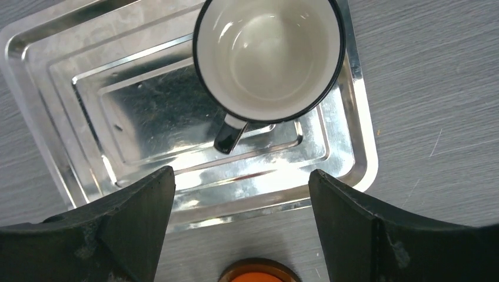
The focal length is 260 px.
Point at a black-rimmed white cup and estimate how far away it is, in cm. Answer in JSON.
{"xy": [269, 42], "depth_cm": 16.6}
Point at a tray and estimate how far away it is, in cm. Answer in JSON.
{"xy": [123, 117], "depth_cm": 27.5}
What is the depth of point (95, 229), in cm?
7.3
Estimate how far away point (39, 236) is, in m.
0.053
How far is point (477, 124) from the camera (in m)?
0.233
